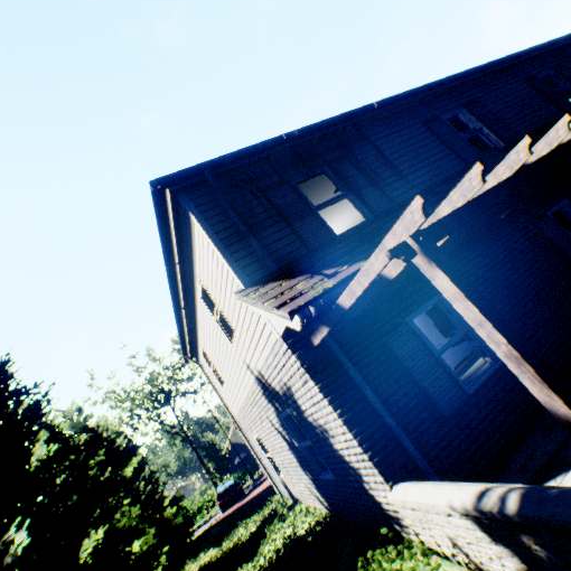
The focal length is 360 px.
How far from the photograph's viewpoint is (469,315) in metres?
2.79

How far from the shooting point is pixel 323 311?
459 cm

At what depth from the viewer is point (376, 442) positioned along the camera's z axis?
5256mm

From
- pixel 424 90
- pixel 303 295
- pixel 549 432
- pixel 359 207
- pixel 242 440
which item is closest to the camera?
pixel 303 295

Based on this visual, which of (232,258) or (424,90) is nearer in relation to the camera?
(232,258)

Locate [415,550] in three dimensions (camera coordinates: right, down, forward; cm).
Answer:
(181, 367, 495)

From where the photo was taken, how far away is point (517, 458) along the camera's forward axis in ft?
17.4

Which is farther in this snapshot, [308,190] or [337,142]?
[308,190]

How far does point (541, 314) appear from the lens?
7.00 m

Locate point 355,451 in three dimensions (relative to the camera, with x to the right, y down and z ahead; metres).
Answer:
(1.06, 2.51, 5.41)

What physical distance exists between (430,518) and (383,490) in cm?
100

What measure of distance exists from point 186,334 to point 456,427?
32.1 ft

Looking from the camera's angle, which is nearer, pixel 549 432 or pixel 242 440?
pixel 549 432

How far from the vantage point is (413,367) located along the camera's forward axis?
590 cm

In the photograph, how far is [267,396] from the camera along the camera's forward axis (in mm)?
8295

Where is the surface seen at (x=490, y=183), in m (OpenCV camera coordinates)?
(2.20, -1.10, 3.85)

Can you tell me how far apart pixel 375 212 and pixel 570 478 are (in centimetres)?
513

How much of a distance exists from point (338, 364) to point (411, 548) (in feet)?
8.87

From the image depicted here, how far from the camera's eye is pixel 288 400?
7.02 meters

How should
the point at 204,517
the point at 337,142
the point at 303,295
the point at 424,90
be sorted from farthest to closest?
1. the point at 204,517
2. the point at 424,90
3. the point at 337,142
4. the point at 303,295

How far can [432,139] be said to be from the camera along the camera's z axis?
8.89 m

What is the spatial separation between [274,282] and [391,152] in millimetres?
4772

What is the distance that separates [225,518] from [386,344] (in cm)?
1619
